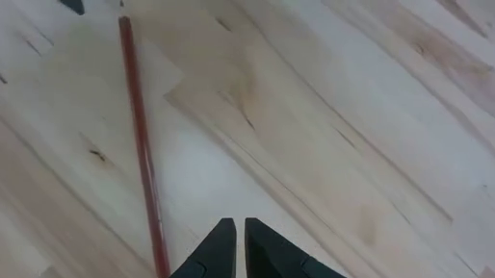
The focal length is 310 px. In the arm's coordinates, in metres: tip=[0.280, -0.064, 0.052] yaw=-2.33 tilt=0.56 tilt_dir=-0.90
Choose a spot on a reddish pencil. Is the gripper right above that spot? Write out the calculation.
Reddish pencil: at (142, 144)
Spot straight below the gripper: (216, 231)
Gap right in the picture: about -0.043 m
Gap up in the picture: about 0.050 m
Picture right, in the arm's axes = (cos(yaw), sin(yaw)) = (cos(-2.33), sin(-2.33)) = (-0.688, -0.725)
Picture up, in the arm's axes = (-sin(yaw), cos(yaw)) = (0.725, -0.688)
Move = gap right * picture right + gap up * picture up = -0.043 * (-0.688, -0.725) + 0.050 * (0.725, -0.688) = (0.066, -0.003) m
Goal = tip + move = (0.280, -0.064) + (0.066, -0.003) = (0.346, -0.067) m
Distance to move = sqrt(0.066^2 + (-0.003)^2) = 0.066 m
Lined up (within 0.02 m)? 0.066 >= 0.02, so no
